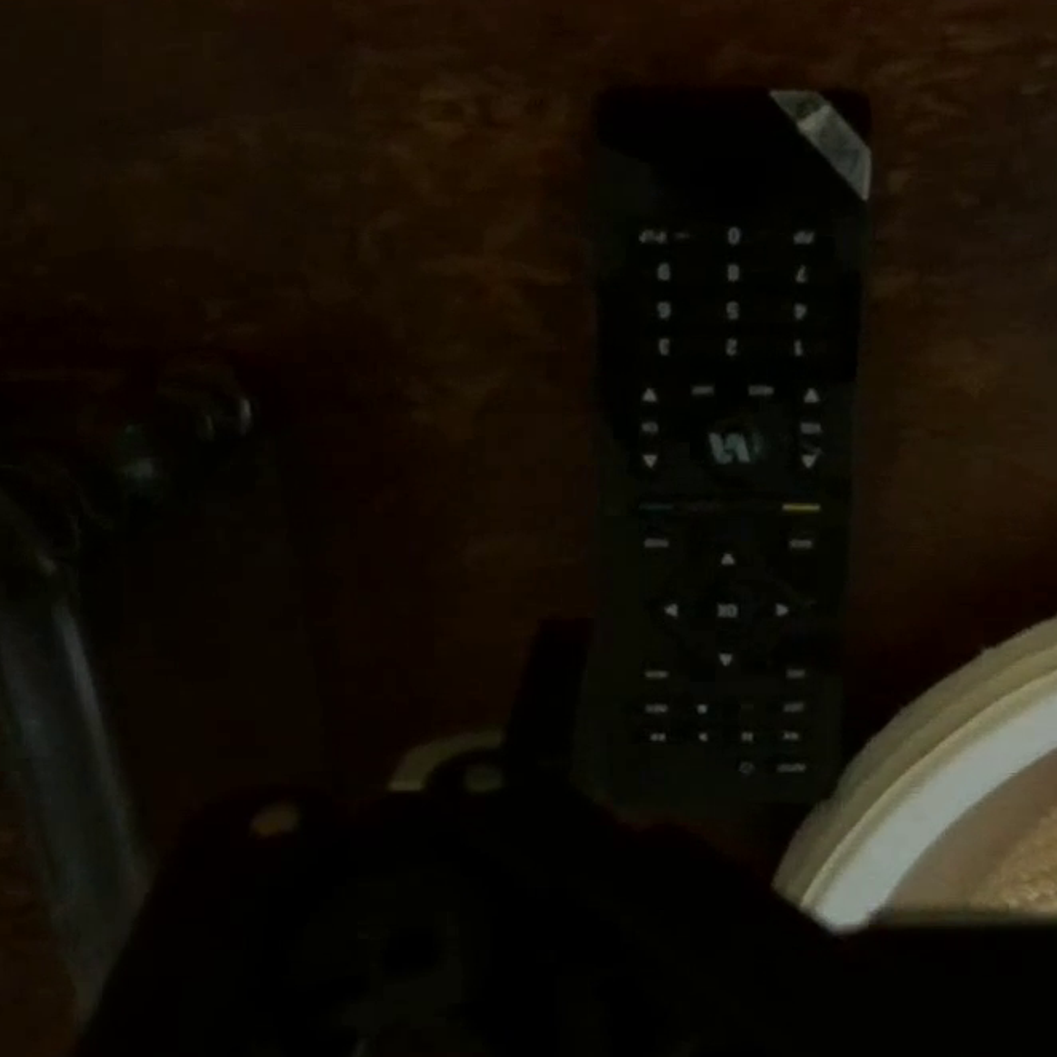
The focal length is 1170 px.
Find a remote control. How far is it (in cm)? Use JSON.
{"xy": [728, 205], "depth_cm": 23.2}
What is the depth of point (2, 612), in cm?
15.6
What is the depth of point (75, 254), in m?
0.257
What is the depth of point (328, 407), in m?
0.270
